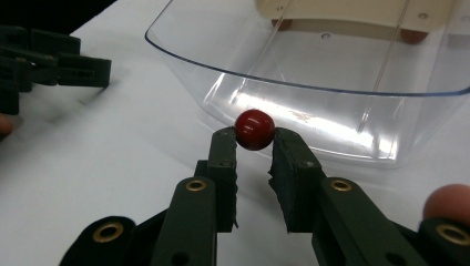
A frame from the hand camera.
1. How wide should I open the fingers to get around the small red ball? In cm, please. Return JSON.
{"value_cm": 1.5}
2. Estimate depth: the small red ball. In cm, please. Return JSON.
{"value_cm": 8.9}
